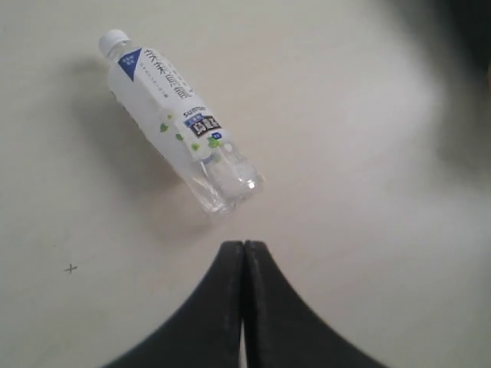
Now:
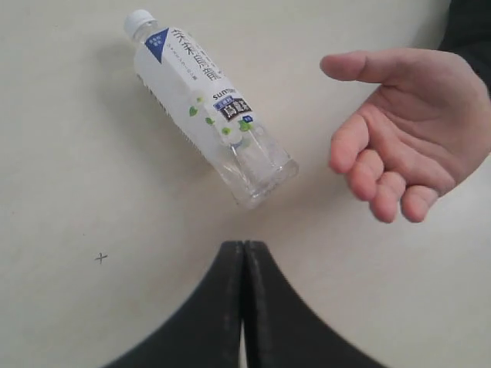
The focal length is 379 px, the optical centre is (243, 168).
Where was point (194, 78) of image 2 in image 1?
[166, 96]
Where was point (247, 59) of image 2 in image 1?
[218, 78]
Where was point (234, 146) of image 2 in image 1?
[203, 161]
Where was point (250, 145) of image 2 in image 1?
[219, 160]
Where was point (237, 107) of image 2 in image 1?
[206, 124]
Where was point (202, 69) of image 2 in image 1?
[173, 87]
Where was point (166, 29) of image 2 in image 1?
[139, 49]
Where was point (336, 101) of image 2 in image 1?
[303, 120]
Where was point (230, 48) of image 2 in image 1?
[202, 68]
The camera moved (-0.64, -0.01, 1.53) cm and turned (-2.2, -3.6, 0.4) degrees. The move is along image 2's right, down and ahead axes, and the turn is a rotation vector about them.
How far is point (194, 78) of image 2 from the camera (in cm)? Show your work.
In image 1: (166, 96)
Lens distortion: small
Without the rotation = (166, 96) rotated by (2.2, 3.6, -0.4) degrees = (189, 82)
Disparity in x = 189 - 194 = -5 px, too small to triangulate
Depth ≈ 32.2 cm
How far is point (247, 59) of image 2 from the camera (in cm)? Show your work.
In image 1: (218, 78)
Lens distortion: small
Without the rotation = (218, 78) rotated by (2.2, 3.6, -0.4) degrees = (241, 63)
Disparity in x = 241 - 247 = -6 px, too small to triangulate
Depth ≈ 41.1 cm
